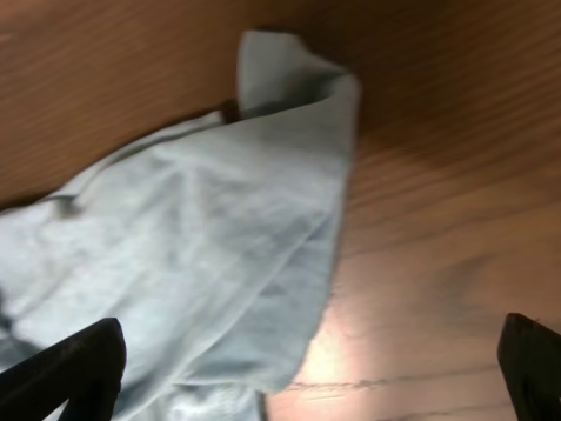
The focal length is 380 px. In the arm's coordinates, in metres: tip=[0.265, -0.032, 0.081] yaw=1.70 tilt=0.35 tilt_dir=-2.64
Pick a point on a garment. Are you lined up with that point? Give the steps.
Garment: pixel (179, 242)
Going straight down, the gripper lands at: (333, 259)
Gap right in the picture ~ -0.081 m
Gap up in the picture ~ 0.005 m
Picture right, in the arm's axes = (cos(yaw), sin(yaw)) = (cos(1.70), sin(1.70)) = (-0.129, 0.992)
Picture up, in the arm's axes = (-sin(yaw), cos(yaw)) = (-0.992, -0.129)
Move = gap right * picture right + gap up * picture up = -0.081 * (-0.129, 0.992) + 0.005 * (-0.992, -0.129) = (0.005, -0.081) m
Goal = tip + move = (0.265, -0.032) + (0.005, -0.081) = (0.270, -0.113) m
Distance to move = sqrt(0.005**2 + (-0.081)**2) = 0.081 m
Lined up (within 0.02 m)? 0.081 >= 0.02, so no
